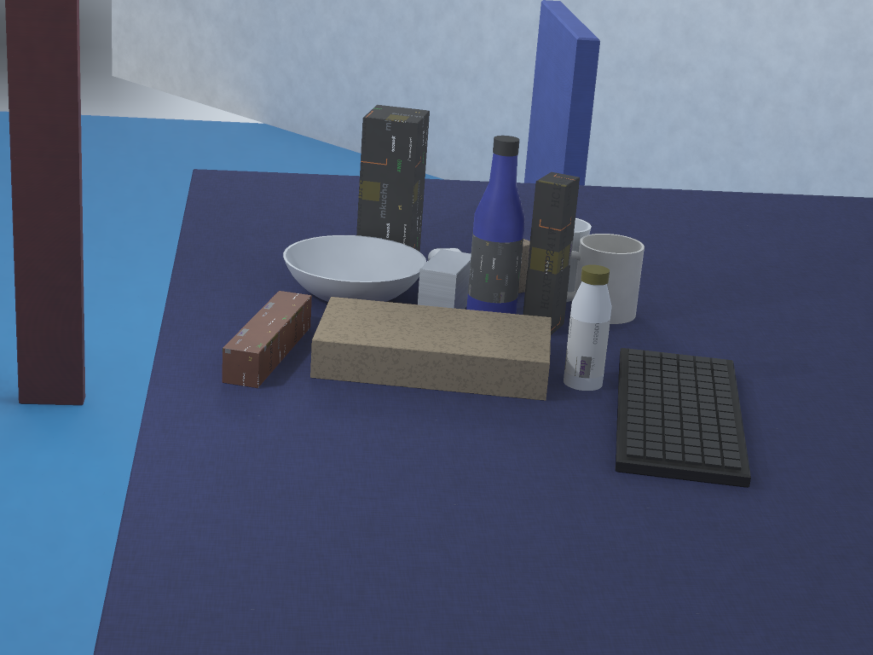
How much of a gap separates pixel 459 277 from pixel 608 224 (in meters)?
0.496

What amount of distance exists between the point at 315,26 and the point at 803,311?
13.968 feet

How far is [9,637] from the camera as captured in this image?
266.6 cm

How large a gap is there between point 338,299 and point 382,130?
0.901 feet

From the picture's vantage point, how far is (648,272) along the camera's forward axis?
2.044 metres

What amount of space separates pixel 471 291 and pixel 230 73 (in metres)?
4.746

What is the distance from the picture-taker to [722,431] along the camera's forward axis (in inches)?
60.44

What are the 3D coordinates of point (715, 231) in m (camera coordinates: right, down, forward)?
(0.417, -0.143, 2.244)

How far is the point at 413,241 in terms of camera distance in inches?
77.53

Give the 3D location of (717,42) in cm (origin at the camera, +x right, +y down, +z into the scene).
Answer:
(88.5, -89.8, 473.7)

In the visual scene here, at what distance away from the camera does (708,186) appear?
4.879 meters

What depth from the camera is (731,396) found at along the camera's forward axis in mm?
1621

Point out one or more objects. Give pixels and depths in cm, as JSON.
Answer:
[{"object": "keyboard", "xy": [680, 419], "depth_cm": 156.3}]

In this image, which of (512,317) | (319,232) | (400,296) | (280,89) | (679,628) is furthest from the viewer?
(280,89)

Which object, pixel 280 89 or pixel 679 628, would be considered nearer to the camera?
pixel 679 628

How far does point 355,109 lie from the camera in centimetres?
588.0

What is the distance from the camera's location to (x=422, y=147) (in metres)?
1.938

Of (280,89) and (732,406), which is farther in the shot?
(280,89)
